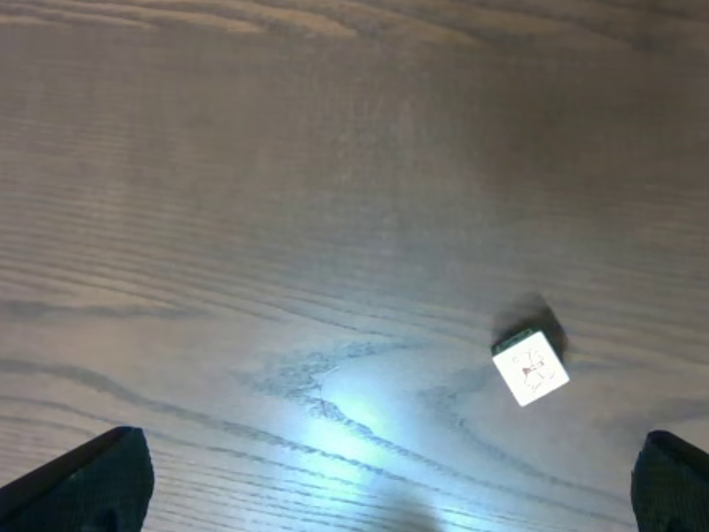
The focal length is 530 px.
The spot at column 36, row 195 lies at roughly 37.2 cm from the camera.
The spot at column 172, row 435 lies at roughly 35.1 cm from the camera.
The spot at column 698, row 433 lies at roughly 28.3 cm from the camera.
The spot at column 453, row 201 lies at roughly 31.3 cm from the camera.
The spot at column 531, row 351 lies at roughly 27.4 cm from the camera.
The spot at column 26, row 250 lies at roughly 37.3 cm from the camera.
